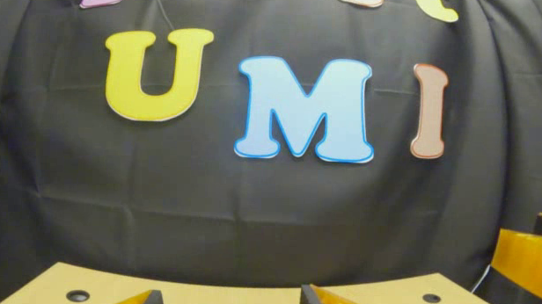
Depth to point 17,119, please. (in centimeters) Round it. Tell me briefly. The z-distance from the camera to point 17,119 is 72cm.
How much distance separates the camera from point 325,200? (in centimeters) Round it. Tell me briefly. Point 325,200 appears at a camera distance of 84cm.
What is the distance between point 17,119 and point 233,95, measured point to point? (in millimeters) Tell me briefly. The real-world distance between point 17,119 and point 233,95 is approximately 817mm.
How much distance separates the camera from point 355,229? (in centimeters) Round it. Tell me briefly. From the lens, point 355,229 is about 84cm away.
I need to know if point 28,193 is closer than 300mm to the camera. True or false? False.
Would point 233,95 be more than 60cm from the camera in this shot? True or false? True.
